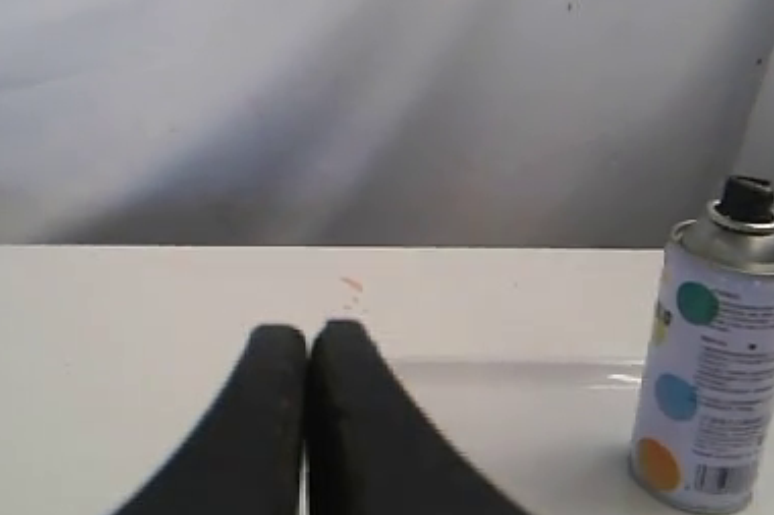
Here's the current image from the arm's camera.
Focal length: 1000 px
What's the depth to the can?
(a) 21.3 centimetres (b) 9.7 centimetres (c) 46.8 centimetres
c
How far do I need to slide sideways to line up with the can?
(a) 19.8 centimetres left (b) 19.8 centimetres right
b
